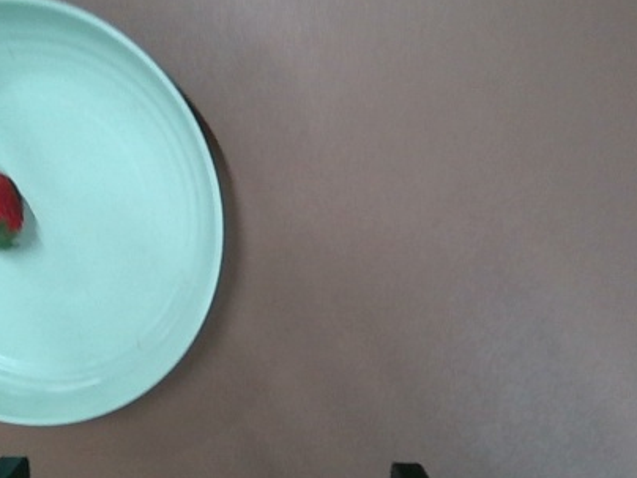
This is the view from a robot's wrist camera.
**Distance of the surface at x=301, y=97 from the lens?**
28.2 centimeters

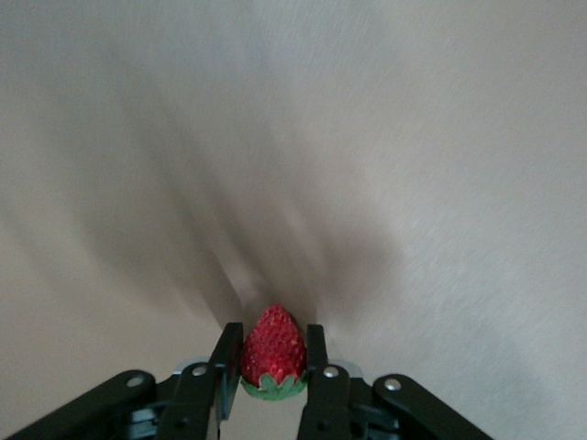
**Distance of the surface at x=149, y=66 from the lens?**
14.9 centimeters

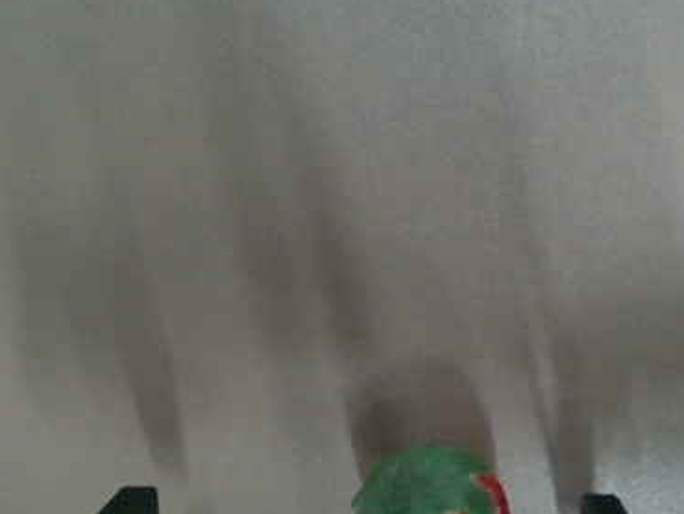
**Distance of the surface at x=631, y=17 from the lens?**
13.9 centimeters

